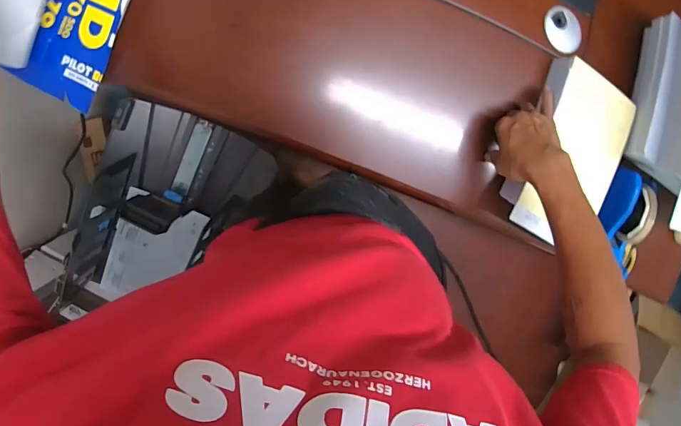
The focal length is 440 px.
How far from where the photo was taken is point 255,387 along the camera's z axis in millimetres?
221

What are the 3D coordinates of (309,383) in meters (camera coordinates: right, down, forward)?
(-0.013, 0.097, 0.237)

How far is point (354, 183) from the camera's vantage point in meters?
0.532

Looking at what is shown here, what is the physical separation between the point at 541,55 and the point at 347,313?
0.501 m

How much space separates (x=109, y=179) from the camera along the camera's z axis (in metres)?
0.866

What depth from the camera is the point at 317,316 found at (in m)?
0.287

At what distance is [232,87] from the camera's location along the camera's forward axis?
61.2 cm

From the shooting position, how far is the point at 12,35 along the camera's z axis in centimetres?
42.3

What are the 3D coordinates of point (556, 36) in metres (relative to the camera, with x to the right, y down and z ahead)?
(0.342, -0.243, 0.564)

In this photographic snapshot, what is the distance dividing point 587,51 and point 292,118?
480 millimetres

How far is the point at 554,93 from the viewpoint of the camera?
538 millimetres

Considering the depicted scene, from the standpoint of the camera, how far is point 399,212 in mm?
543

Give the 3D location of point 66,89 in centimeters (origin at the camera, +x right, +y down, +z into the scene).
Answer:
(-40.1, -17.9, 53.5)

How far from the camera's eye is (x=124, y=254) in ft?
3.105

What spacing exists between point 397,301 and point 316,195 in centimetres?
20.7
